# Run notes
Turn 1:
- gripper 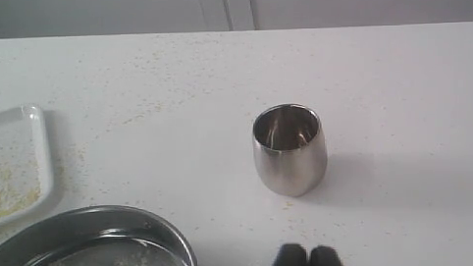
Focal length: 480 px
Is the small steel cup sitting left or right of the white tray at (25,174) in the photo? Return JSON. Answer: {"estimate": "right"}
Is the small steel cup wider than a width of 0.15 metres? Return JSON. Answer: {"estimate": false}
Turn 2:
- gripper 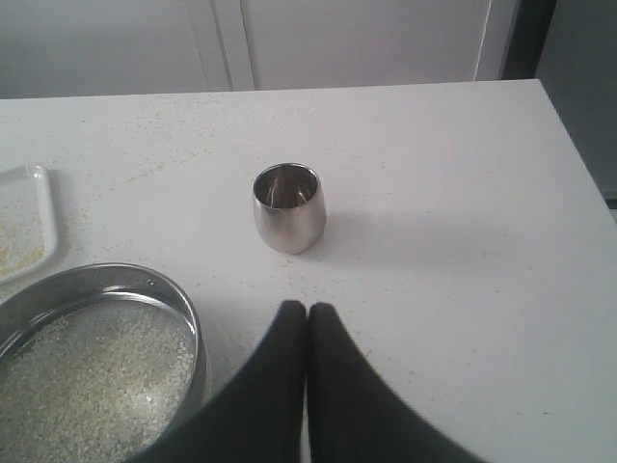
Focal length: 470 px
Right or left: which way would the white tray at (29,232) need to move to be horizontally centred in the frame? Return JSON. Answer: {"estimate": "right"}
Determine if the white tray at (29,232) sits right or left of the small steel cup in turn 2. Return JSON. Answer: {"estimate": "left"}
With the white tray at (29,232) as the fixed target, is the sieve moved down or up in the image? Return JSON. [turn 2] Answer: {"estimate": "up"}
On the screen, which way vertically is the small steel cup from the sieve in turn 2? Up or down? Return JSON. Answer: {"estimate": "up"}
